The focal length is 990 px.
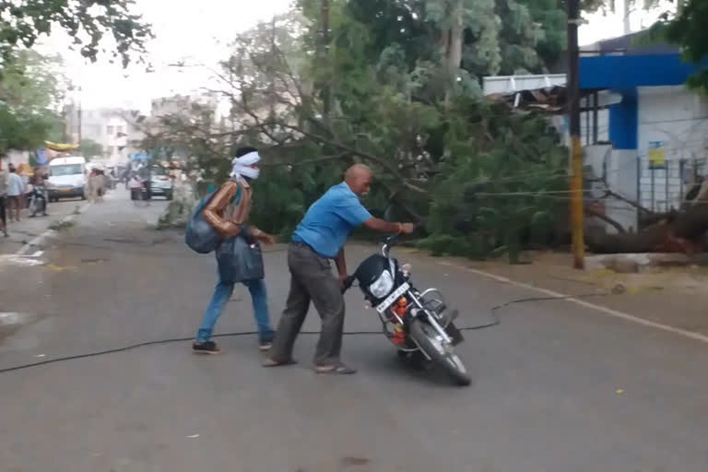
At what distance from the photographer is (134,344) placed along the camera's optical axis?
9.32 meters

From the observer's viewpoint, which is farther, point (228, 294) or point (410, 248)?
point (410, 248)

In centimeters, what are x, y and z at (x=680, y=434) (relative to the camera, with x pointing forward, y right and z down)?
(609, 201, 122)

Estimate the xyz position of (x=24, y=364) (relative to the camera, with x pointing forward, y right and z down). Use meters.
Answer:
(8.45, -2.82, 1.10)

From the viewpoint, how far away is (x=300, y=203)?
21.0 m

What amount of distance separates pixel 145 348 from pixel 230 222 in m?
1.59

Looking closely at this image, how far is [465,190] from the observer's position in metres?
16.0

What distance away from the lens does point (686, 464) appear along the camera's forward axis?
18.1ft

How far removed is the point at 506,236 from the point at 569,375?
8034 millimetres

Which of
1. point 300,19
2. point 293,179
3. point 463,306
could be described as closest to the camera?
point 463,306

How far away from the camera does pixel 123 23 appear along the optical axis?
71.8 feet

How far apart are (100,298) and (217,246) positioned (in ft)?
15.6

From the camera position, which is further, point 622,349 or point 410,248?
point 410,248

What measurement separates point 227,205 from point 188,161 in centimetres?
1252

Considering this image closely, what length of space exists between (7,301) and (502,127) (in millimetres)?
10354

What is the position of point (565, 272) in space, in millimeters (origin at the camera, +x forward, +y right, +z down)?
(14500, 3107, 535)

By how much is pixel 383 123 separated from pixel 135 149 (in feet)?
18.0

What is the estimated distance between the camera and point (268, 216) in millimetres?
21703

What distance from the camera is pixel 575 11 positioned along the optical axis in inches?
566

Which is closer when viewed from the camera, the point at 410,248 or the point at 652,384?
the point at 652,384

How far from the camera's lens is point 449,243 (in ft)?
55.2

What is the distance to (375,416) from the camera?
21.6 feet

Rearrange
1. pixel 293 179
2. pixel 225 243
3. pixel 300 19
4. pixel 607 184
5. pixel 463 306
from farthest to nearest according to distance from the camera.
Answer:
pixel 300 19 > pixel 293 179 > pixel 607 184 > pixel 463 306 > pixel 225 243
